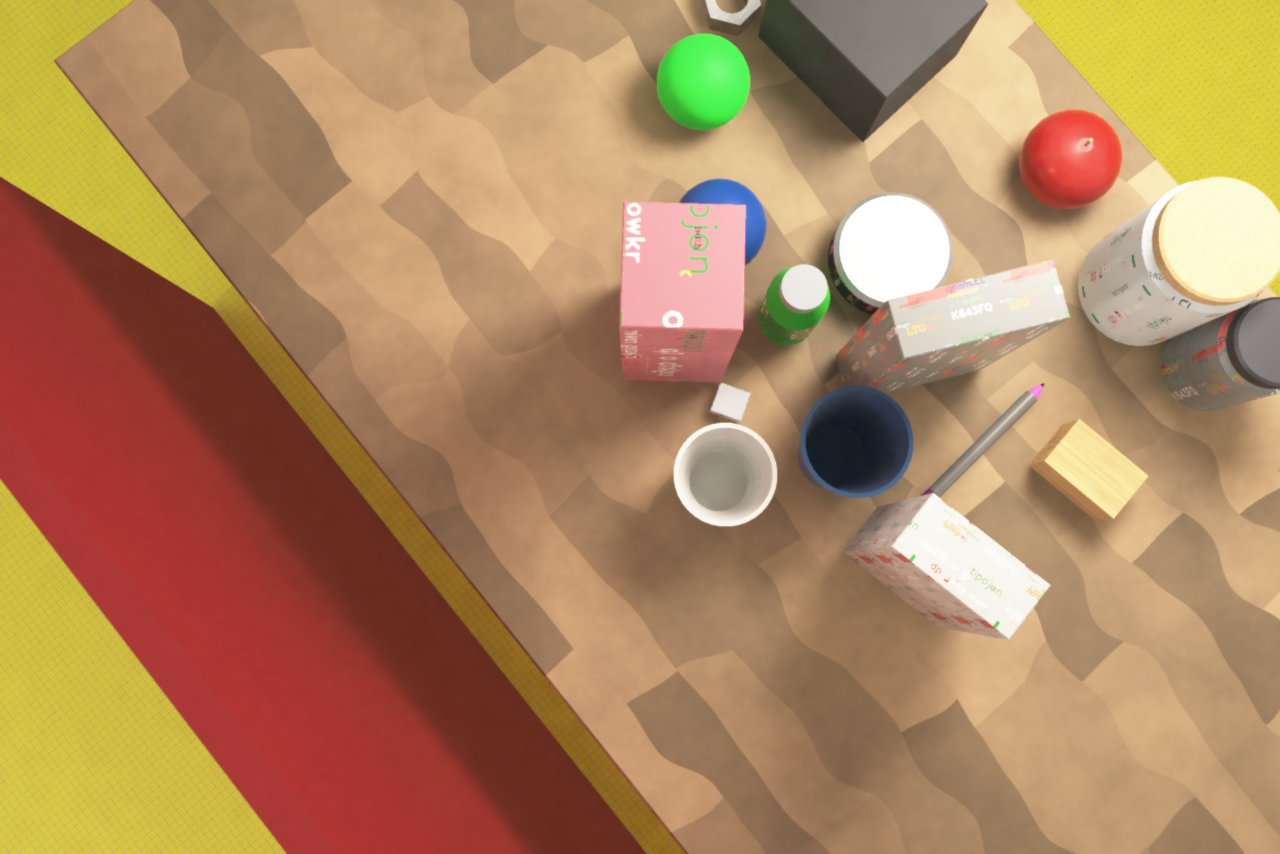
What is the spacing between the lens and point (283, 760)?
25.78 inches

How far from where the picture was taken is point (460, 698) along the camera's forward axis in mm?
1183

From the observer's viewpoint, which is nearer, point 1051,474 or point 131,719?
point 1051,474

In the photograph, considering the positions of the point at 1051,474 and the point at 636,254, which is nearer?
the point at 636,254

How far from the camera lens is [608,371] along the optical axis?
92.8 centimetres

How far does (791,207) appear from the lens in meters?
0.94

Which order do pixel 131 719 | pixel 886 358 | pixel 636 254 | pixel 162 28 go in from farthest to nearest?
1. pixel 131 719
2. pixel 162 28
3. pixel 886 358
4. pixel 636 254

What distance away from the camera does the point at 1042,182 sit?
0.90 m

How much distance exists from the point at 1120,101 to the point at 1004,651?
3.167ft

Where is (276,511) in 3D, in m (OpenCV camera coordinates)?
(-0.302, 0.070, 1.062)

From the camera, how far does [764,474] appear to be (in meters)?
0.86

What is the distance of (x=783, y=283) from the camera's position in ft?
2.74

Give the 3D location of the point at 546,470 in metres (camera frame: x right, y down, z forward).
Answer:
(-0.067, 0.031, 0.920)

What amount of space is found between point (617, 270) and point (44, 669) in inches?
39.23

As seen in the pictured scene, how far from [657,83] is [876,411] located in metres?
0.28

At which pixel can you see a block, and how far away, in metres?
[1088,470], 0.884 metres

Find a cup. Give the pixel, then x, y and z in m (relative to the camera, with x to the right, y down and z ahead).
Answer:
[725, 474], at (0.061, 0.034, 0.915)

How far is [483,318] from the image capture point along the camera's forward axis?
0.93 m

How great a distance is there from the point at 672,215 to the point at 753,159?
0.24m
